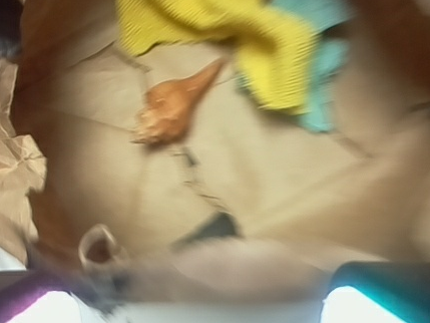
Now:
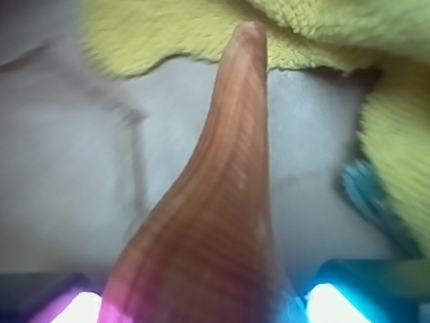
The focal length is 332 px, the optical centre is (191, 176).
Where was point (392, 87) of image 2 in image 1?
[241, 38]
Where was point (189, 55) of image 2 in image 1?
[162, 42]
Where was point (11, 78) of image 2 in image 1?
[89, 63]
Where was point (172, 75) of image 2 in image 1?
[157, 51]
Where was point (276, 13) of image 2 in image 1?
[192, 19]
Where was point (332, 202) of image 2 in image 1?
[230, 90]
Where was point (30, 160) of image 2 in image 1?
[103, 96]
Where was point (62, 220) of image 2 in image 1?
[121, 118]
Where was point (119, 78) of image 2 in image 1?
[135, 56]
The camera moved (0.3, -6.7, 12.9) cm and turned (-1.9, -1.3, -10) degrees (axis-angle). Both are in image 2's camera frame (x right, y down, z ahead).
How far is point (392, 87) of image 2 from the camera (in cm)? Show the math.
In image 1: (241, 38)
Lens distortion: too large to triangulate
Depth by eye ≈ 8.1 cm
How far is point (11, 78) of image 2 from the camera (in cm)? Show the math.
In image 1: (89, 63)
Lens distortion: too large to triangulate
Depth by eye ≈ 9.4 cm
